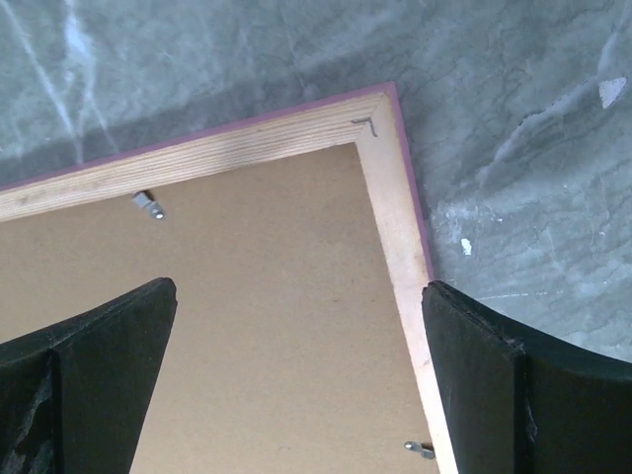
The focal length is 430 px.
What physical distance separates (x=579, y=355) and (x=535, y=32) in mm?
108

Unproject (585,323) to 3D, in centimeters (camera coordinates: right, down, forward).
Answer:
(11.7, 3.8, 18.5)

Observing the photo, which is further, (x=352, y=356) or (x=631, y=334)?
(x=352, y=356)

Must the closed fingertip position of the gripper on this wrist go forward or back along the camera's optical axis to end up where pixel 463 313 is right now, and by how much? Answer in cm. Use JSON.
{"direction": "back", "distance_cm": 4.1}

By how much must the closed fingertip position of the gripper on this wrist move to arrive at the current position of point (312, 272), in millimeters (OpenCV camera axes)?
(4, -1, 59)

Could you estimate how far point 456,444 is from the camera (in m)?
0.12

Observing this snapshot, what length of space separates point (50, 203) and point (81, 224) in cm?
2.7

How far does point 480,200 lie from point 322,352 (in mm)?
117

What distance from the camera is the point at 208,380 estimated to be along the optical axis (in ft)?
0.89

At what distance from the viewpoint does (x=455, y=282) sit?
0.629ft

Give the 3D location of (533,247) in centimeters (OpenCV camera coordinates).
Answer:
(8.9, 0.4, 17.4)

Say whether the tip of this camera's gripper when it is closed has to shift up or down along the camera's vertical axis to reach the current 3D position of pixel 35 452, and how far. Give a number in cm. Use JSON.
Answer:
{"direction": "down", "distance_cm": 2.0}

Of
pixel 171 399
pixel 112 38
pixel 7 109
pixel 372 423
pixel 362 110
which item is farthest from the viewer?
pixel 171 399

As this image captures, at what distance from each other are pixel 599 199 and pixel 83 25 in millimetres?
217

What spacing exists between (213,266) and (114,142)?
0.250ft

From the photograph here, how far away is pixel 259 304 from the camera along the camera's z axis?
0.23 m

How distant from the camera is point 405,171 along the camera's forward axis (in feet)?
0.50

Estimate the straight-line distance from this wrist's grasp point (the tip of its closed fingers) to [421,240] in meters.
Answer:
0.05

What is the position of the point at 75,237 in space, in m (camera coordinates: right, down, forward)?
(-0.135, 0.000, 0.238)

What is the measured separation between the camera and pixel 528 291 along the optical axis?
18.5 cm

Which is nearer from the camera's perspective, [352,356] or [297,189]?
[297,189]

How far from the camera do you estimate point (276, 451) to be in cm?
28.9

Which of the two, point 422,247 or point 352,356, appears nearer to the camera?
point 422,247

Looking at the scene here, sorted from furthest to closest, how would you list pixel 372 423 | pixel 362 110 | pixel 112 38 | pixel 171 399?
pixel 171 399 > pixel 372 423 > pixel 112 38 > pixel 362 110

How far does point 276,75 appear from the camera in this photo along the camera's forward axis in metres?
0.17

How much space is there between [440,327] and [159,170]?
0.13 meters

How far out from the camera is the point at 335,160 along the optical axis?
0.18 metres
